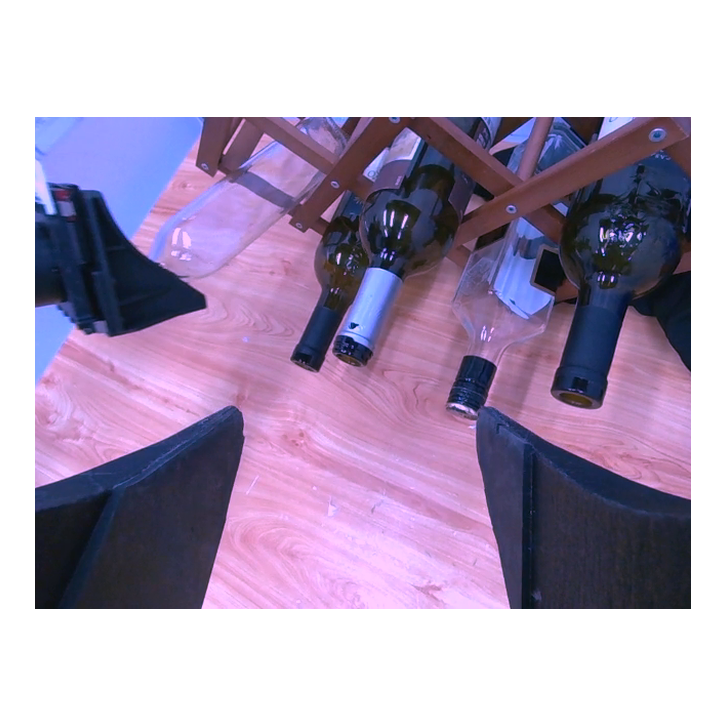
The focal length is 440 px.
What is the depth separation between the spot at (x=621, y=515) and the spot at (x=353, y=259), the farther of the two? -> 351 millimeters.
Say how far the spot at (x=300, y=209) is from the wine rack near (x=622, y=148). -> 289 millimeters.
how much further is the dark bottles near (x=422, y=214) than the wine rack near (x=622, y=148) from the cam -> 82 millimeters.
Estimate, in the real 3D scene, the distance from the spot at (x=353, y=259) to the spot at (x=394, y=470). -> 205 millimeters.
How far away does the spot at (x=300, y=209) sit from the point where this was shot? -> 435 millimeters.
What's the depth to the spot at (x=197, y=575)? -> 113 millimeters.
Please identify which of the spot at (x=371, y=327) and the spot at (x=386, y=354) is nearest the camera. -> The spot at (x=371, y=327).
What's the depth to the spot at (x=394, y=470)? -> 428 millimeters.
